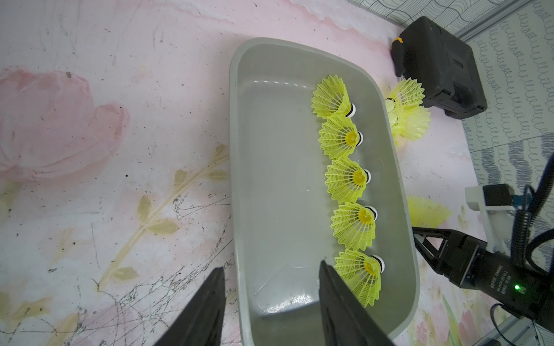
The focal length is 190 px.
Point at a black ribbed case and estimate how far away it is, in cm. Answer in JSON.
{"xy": [441, 65], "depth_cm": 42.8}
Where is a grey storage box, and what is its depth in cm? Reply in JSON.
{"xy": [232, 150], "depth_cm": 19.1}
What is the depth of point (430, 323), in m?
0.345
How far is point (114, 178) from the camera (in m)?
0.199
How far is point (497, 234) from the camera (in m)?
0.263
